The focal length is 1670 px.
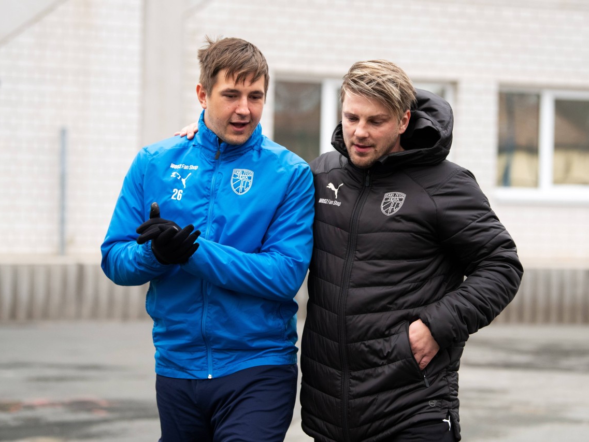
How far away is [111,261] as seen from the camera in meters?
6.03

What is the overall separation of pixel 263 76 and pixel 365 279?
837 millimetres

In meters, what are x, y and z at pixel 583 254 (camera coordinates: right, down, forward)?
(3.88, 0.45, 22.39)

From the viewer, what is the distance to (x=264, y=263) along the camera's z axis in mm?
5844

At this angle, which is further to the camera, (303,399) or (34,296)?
(34,296)

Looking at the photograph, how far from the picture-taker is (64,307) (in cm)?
1910

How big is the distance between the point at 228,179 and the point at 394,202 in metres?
0.63

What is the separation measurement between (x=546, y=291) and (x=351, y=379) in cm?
1512

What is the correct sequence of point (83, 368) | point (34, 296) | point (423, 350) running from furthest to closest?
point (34, 296), point (83, 368), point (423, 350)

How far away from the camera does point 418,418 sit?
572 centimetres

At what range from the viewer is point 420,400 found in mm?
5772

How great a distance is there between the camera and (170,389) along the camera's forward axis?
6.10 metres

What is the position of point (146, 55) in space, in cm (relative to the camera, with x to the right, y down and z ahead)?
(-176, -197, 1998)

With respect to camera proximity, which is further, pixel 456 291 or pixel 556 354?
pixel 556 354

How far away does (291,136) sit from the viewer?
21.6 metres

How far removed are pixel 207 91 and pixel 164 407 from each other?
1169 millimetres

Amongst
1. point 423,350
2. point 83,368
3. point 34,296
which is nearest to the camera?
point 423,350

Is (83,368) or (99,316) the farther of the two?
(99,316)

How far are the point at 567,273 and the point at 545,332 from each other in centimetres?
112

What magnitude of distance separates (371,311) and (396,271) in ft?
0.54

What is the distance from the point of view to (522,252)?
22081mm

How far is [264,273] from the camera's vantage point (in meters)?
5.81

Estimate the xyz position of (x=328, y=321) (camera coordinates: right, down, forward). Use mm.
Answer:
(123, 360, 5988)
